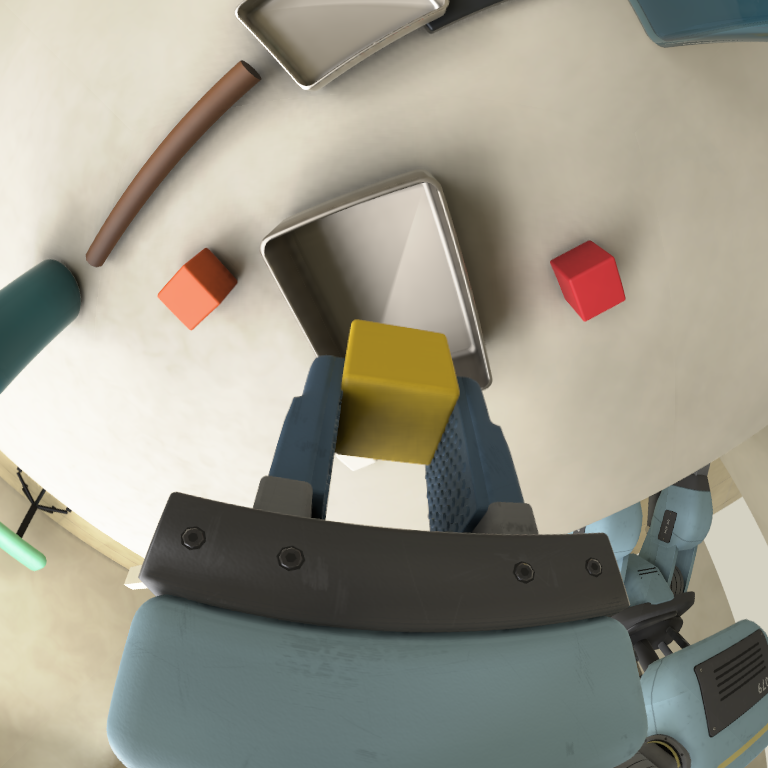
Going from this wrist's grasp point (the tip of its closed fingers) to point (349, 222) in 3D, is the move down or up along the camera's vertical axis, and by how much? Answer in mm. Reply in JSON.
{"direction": "up", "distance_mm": 107}

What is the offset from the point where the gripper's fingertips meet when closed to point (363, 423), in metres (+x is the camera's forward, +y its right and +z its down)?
(-0.016, -0.008, 0.004)

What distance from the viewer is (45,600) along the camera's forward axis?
1908 millimetres

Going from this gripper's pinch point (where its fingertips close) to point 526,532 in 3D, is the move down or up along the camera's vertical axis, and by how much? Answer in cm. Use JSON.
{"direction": "down", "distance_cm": 2.5}

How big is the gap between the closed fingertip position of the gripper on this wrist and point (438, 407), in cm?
2.5

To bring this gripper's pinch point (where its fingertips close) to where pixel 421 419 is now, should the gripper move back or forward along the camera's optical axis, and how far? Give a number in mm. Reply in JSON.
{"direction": "back", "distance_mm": 18}

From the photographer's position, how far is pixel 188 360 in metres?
0.282

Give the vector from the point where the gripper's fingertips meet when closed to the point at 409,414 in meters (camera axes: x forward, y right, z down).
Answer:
(-0.019, 0.006, 0.001)

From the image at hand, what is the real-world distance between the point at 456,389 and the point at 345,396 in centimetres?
3.3

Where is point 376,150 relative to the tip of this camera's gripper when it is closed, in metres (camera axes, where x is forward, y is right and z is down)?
(0.055, -0.006, -0.144)

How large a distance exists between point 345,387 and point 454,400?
1.27 inches

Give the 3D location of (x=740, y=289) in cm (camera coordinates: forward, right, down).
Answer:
(21.9, 32.5, -8.6)

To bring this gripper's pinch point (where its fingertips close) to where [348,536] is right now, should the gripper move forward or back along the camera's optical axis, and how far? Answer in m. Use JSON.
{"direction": "back", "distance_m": 0.069}

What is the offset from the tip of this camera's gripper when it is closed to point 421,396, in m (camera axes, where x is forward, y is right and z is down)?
(-0.023, 0.009, -0.005)

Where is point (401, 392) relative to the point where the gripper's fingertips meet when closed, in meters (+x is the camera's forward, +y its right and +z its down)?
(-0.024, 0.003, -0.006)

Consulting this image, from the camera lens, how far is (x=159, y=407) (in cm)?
31.7

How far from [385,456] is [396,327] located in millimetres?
45

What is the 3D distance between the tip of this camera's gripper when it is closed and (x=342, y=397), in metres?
0.027

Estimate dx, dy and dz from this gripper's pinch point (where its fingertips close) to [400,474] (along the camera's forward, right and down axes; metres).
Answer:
(0.235, 0.015, 0.083)

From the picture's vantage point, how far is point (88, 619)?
7.159ft
